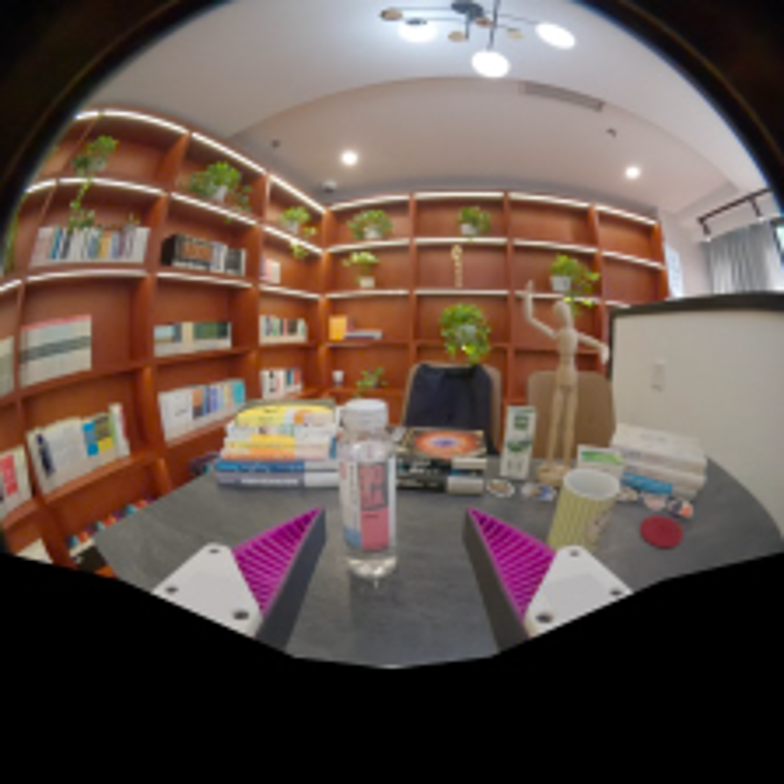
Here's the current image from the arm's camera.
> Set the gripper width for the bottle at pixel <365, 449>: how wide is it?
48mm or so.
